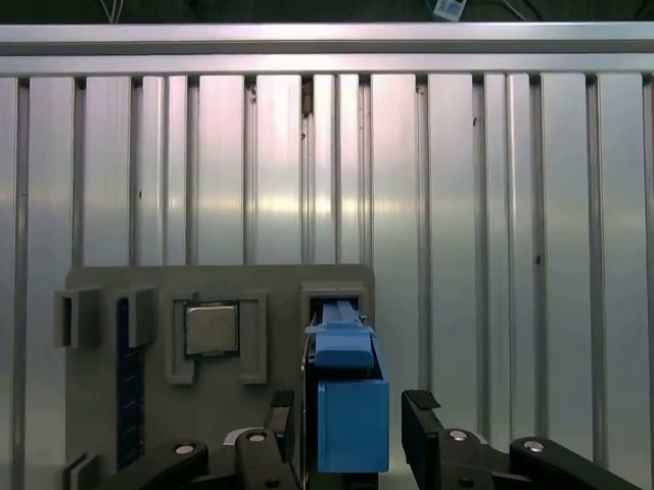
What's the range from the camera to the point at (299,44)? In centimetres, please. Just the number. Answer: 28.3
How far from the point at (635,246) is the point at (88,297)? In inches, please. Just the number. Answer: 14.5
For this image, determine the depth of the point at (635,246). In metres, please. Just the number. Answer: 0.279
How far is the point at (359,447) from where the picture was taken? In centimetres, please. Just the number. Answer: 11.7
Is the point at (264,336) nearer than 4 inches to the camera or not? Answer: Nope.
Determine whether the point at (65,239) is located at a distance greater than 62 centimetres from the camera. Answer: Nope.
